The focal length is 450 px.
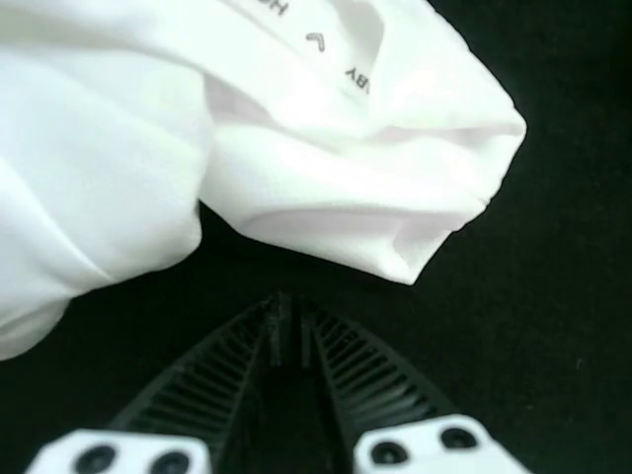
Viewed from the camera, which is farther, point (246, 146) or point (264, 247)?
point (264, 247)

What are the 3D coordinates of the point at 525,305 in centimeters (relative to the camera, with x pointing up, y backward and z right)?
(-2.2, -13.4, 6.4)

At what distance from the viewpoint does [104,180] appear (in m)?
0.089

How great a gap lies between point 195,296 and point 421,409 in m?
0.075

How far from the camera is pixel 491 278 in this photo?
13.4 cm

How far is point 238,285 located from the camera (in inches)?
5.28

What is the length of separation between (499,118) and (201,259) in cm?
9.1

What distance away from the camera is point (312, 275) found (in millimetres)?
134

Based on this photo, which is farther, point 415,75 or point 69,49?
point 415,75

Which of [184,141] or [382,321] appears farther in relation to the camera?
[382,321]

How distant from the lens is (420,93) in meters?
0.115

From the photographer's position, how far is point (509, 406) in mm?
133

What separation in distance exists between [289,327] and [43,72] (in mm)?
83

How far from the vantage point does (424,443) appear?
75 mm

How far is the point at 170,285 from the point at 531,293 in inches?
4.24

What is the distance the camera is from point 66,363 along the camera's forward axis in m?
0.134

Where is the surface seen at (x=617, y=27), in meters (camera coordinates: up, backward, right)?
(0.062, -0.135, 0.093)

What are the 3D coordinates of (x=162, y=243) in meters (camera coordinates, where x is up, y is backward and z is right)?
(-0.003, -0.096, -0.032)

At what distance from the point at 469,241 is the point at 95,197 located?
101mm

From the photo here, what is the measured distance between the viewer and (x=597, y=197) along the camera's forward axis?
0.134 m

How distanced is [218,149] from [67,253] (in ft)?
0.120
